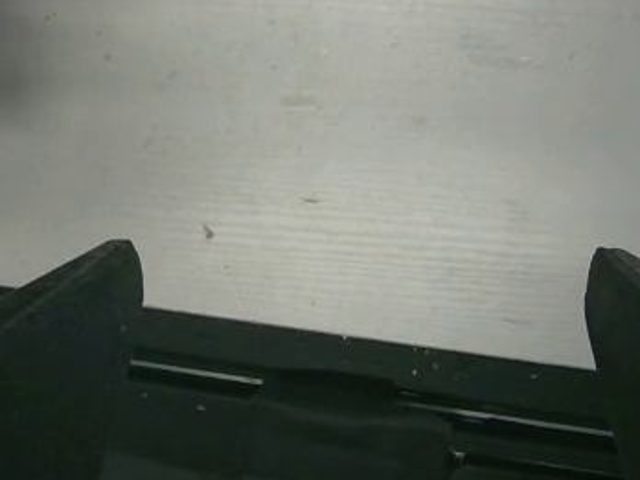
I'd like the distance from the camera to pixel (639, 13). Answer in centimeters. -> 28.2 centimeters
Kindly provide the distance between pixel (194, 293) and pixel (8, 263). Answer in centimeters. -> 9.8 centimeters
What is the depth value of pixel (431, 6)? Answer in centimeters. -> 30.6 centimeters
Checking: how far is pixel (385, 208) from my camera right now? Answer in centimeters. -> 32.9 centimeters
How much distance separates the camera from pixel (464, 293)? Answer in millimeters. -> 327 millimeters
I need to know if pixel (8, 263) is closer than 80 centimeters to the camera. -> Yes
